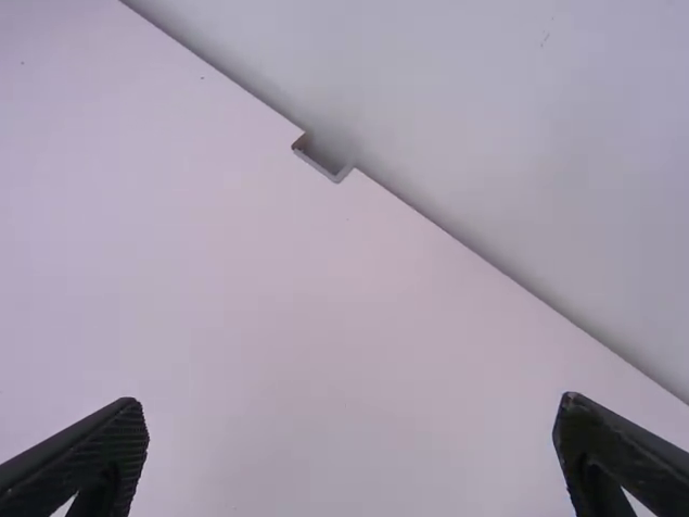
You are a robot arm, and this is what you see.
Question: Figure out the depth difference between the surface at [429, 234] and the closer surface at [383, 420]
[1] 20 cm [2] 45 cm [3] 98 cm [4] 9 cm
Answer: [4] 9 cm

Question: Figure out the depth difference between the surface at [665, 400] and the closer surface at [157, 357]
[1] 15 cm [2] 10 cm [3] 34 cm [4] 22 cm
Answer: [2] 10 cm

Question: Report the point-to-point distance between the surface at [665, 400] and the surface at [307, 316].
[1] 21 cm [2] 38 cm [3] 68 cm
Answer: [2] 38 cm

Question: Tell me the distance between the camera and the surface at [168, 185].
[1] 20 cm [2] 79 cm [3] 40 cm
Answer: [3] 40 cm

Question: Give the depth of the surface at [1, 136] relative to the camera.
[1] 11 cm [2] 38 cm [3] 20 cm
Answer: [2] 38 cm

